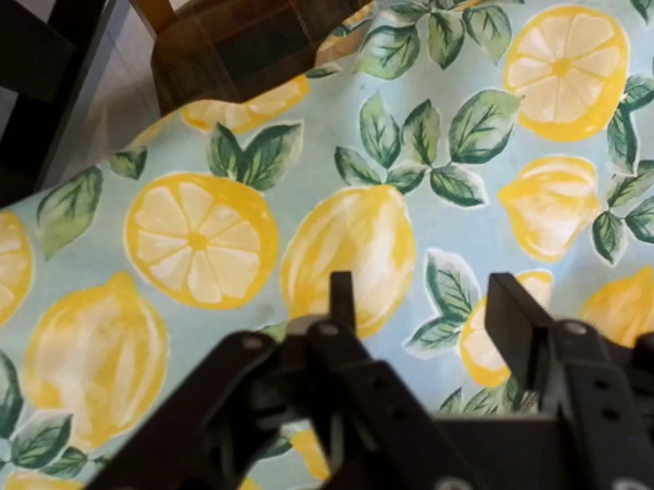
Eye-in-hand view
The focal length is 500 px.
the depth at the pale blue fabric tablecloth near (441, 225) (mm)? 307
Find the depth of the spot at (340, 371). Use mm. 101
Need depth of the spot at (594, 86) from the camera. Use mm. 309
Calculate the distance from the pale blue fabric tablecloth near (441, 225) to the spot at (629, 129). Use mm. 138
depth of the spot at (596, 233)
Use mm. 324
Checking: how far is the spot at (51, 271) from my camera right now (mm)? 275
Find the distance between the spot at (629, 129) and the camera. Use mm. 316
